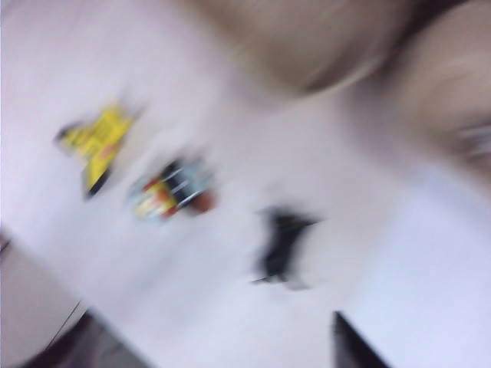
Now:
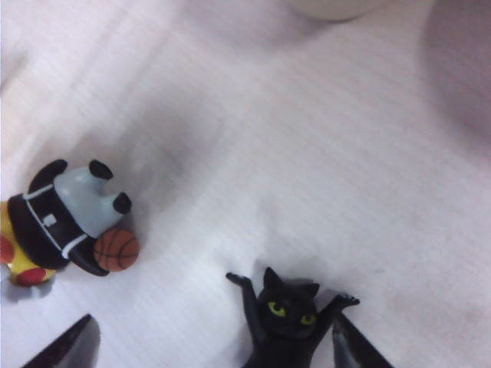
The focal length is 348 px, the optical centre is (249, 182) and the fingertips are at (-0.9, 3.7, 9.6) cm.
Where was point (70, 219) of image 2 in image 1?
[192, 183]
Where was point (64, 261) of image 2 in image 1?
[187, 203]
